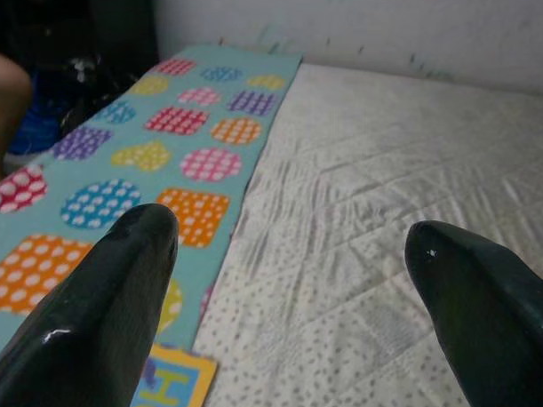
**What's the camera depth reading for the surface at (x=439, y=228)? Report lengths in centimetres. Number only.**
9.0

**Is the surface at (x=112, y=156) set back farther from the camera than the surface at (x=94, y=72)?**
No.

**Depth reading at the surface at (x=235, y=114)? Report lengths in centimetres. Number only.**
94.6

